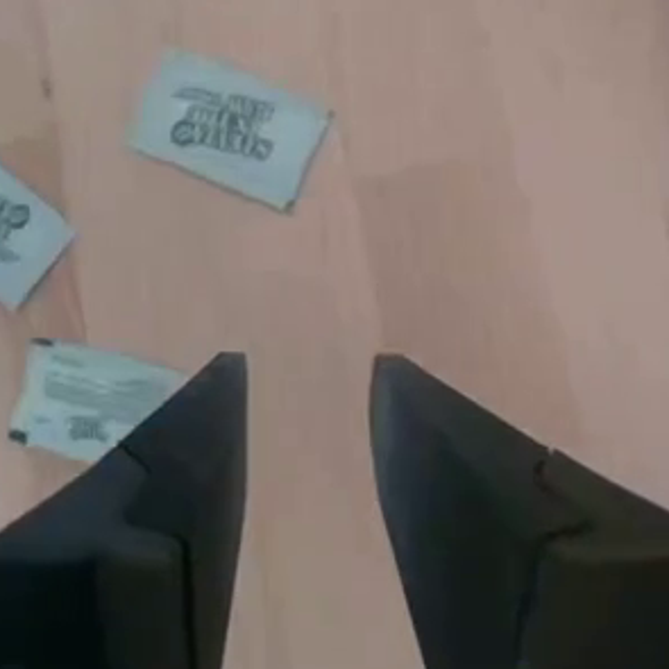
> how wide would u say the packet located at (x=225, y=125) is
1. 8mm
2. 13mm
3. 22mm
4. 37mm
4
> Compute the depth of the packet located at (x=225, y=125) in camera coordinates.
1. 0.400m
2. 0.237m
2
